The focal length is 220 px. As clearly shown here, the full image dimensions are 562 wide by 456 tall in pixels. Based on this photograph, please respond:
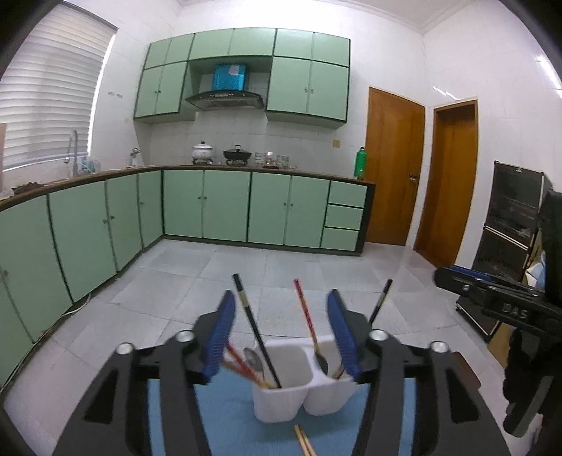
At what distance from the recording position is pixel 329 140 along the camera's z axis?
86.84 inches

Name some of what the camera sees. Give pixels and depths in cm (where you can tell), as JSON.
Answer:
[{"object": "blue mat", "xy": [228, 421]}, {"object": "metal spoon", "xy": [253, 358]}, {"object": "white two-compartment utensil holder", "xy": [281, 396], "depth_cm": 19.1}]

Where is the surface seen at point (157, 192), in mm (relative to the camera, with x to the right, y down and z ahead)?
(-1182, -437, 1801)

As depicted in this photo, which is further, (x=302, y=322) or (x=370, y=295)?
(x=370, y=295)

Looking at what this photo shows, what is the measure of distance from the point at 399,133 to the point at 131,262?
124.82 inches

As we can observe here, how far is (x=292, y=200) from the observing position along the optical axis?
193.5 centimetres

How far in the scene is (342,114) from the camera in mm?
1725

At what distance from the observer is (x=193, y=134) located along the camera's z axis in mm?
2161

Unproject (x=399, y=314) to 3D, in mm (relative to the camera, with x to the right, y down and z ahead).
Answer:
(822, 524, 1246)

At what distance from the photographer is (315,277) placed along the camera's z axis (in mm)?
1661

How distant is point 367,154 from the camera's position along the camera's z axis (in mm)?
2236

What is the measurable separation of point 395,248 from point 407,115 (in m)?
1.744

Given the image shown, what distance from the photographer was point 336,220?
6.530 feet

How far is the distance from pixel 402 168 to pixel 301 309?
7.078 ft

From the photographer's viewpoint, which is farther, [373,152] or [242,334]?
[373,152]

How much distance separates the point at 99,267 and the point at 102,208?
0.385 meters

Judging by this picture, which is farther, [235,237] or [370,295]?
[235,237]

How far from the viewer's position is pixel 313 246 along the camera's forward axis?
6.862 feet
